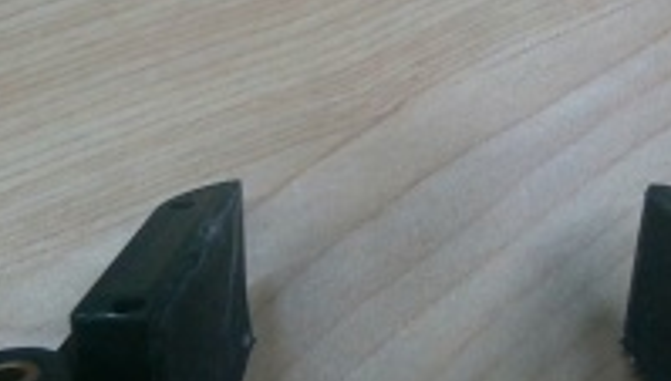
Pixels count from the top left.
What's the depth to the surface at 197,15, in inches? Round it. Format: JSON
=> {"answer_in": 5}
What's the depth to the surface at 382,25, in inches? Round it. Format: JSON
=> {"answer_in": 5}
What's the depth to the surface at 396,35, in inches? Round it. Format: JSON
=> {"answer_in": 5}
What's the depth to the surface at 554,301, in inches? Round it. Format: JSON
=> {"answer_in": 4}
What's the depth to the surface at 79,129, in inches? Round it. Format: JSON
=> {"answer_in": 5}
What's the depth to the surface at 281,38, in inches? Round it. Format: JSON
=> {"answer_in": 5}
